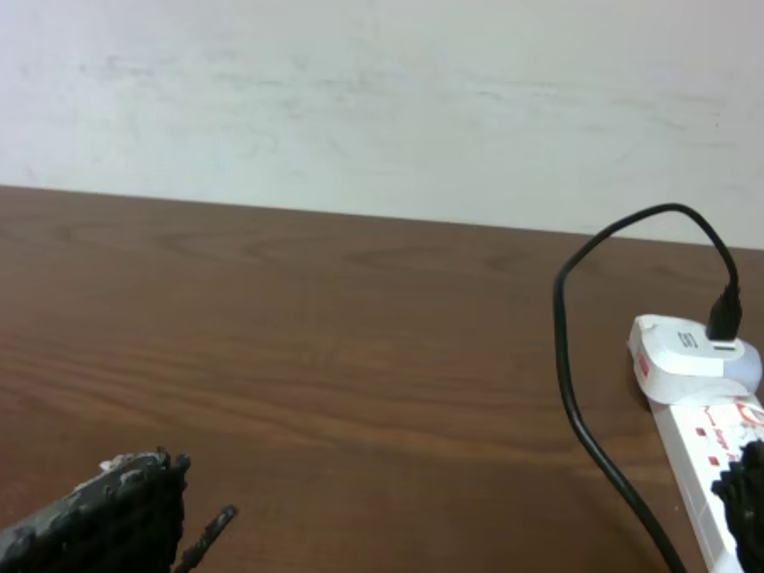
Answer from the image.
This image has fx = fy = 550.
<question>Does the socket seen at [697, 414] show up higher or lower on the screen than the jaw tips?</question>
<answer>higher</answer>
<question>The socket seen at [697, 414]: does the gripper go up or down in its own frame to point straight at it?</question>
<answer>down</answer>
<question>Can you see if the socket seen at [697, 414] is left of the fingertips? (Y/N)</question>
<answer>N</answer>
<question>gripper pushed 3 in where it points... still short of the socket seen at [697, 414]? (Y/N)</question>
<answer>Y</answer>
